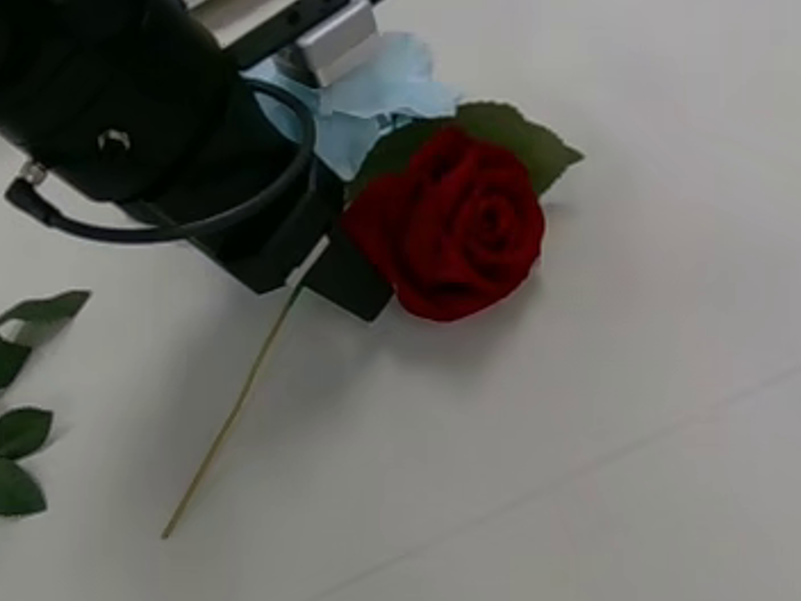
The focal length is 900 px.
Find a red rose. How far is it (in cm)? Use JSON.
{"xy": [460, 224], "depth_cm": 40.1}
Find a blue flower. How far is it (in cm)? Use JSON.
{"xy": [401, 78], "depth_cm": 41.4}
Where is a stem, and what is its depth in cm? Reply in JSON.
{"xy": [256, 367], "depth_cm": 48.9}
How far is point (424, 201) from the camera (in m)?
0.407
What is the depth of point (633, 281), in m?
0.420
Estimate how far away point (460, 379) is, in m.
0.430
